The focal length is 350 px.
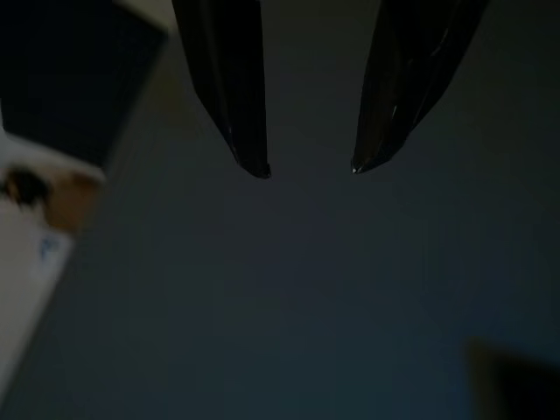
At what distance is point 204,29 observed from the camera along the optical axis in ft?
0.218

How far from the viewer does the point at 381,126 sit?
3.49 inches

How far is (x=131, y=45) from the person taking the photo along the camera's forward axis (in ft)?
2.975

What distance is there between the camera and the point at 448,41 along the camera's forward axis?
0.067 meters
